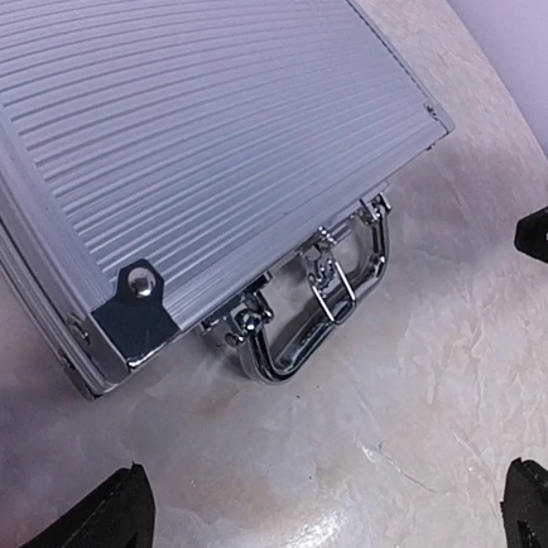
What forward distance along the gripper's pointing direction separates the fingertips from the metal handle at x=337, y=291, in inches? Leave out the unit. 4.2
